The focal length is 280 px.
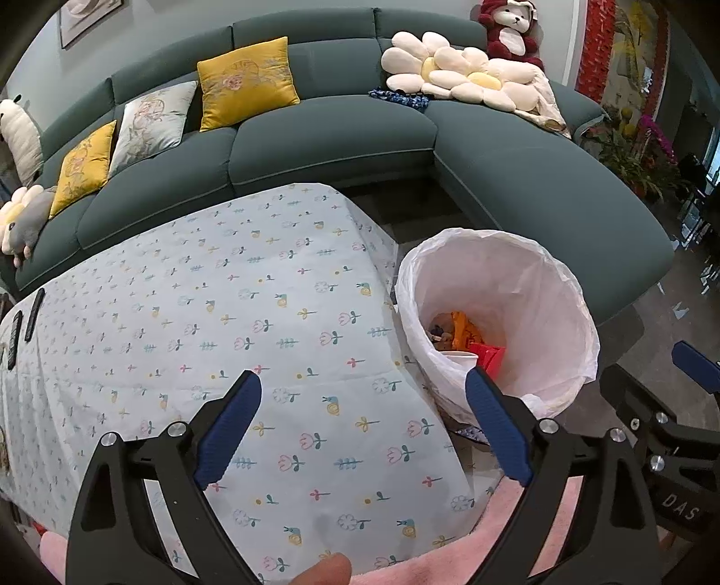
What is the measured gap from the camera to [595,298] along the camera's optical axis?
0.409 metres

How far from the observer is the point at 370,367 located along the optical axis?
263mm

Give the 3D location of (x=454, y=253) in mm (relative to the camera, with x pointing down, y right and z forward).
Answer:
(-52, 123, 350)

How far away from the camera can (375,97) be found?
3.054 ft

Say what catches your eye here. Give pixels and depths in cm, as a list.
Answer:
- floral cloth (225,315): 30.5 cm
- green sectional sofa (360,144): 78.1 cm

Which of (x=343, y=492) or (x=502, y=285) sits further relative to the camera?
(x=502, y=285)

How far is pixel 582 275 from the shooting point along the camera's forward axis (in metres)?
0.431

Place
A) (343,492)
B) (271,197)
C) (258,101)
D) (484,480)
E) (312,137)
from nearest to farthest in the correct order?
(343,492), (484,480), (271,197), (312,137), (258,101)

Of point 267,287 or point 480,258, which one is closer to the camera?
point 267,287

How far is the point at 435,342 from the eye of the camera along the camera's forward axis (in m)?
0.416

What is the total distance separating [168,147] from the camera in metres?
0.772

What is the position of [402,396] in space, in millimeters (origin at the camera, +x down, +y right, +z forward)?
(96, 38, 241)

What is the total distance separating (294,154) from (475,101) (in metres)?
0.828

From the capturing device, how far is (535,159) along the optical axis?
24.70 inches

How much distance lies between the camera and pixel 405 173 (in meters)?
0.911

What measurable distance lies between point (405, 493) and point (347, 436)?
0.074 m

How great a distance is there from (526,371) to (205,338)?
1.503ft

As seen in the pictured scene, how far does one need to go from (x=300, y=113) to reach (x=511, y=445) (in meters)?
1.061
